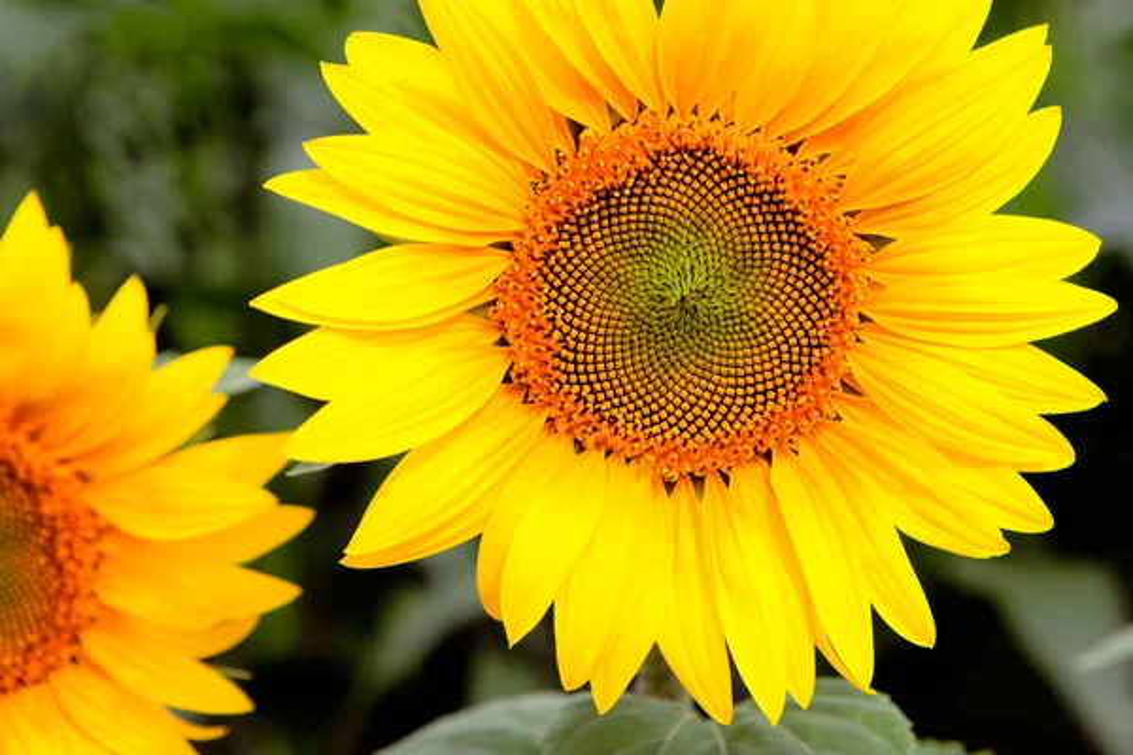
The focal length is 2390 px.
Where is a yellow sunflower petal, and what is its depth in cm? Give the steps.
Pixel: (388, 285)
Opposite edges: (253, 306), (508, 263)
Apparent size = sqrt((508 - 253)^2 + (306 - 263)^2) = 259 px
True size: about 7.0 cm
Distance = focal length * true size / apparent size = 2390 * 7.0 / 259 = 64.6 cm
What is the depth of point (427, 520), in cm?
64.3
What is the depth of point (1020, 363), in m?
0.65
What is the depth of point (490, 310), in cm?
67.1
